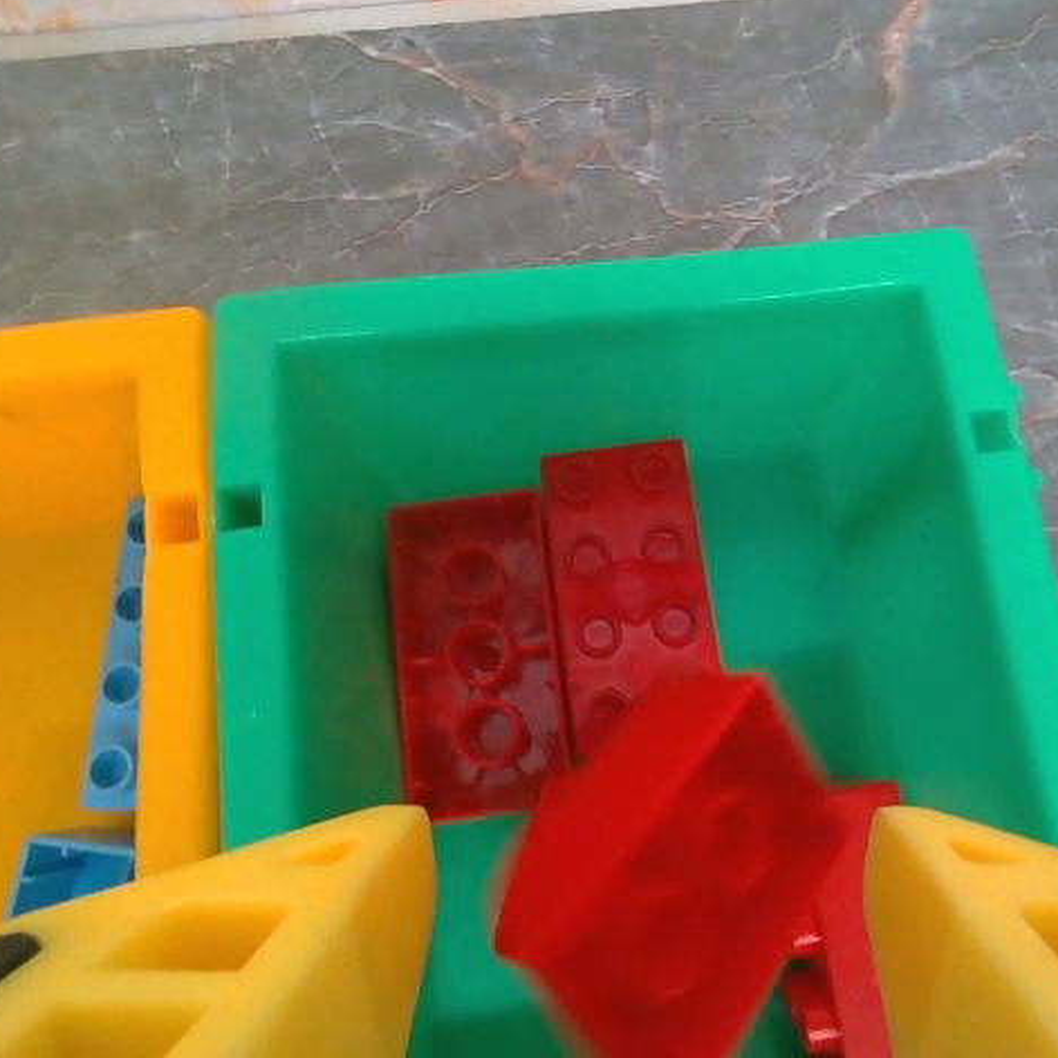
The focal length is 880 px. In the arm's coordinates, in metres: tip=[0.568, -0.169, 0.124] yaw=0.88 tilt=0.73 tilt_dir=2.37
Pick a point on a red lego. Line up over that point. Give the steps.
Red lego: pixel (480, 709)
Going straight down, the gripper lands at: (642, 840)
Error right in the picture ~ -0.029 m
Error up in the picture ~ 0.020 m
Picture right, in the arm's axes = (cos(yaw), sin(yaw)) = (cos(0.88), sin(0.88)) = (0.637, 0.771)
Picture up, in the arm's axes = (-sin(yaw), cos(yaw)) = (-0.771, 0.637)
Move = error right * picture right + error up * picture up = -0.029 * (0.637, 0.771) + 0.020 * (-0.771, 0.637) = (-0.034, -0.010) m
New position = tip + move = (0.568, -0.169) + (-0.034, -0.010) = (0.534, -0.179) m
Length of the move = sqrt((-0.034)**2 + (-0.010)**2) = 0.035 m
Lined up before moving (within 0.02 m)? 0.035 >= 0.02, so no
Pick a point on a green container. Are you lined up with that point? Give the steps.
Green container: pixel (830, 379)
Going straight down, the gripper lands at: (642, 840)
Error right in the picture ~ 0.036 m
Error up in the picture ~ 0.077 m
Picture right, in the arm's axes = (cos(yaw), sin(yaw)) = (cos(0.88), sin(0.88)) = (0.637, 0.771)
Picture up, in the arm's axes = (-sin(yaw), cos(yaw)) = (-0.771, 0.637)
Move = error right * picture right + error up * picture up = 0.036 * (0.637, 0.771) + 0.077 * (-0.771, 0.637) = (-0.036, 0.077) m
New position = tip + move = (0.568, -0.169) + (-0.036, 0.077) = (0.532, -0.092) m
Length of the move = sqrt((-0.036)**2 + 0.077**2) = 0.085 m
Lined up (within 0.02 m)? 0.085 >= 0.02, so no
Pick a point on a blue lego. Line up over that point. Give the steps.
Blue lego: pixel (106, 790)
Going straight down, the gripper lands at: (642, 840)
Error right in the picture ~ -0.100 m
Error up in the picture ~ 0.005 m
Picture right, in the arm's axes = (cos(yaw), sin(yaw)) = (cos(0.88), sin(0.88)) = (0.637, 0.771)
Picture up, in the arm's axes = (-sin(yaw), cos(yaw)) = (-0.771, 0.637)
Move = error right * picture right + error up * picture up = -0.100 * (0.637, 0.771) + 0.005 * (-0.771, 0.637) = (-0.068, -0.074) m
New position = tip + move = (0.568, -0.169) + (-0.068, -0.074) = (0.500, -0.243) m
Length of the move = sqrt((-0.068)**2 + (-0.074)**2) = 0.100 m
Lined up before moving (within 0.02 m)? 0.100 >= 0.02, so no
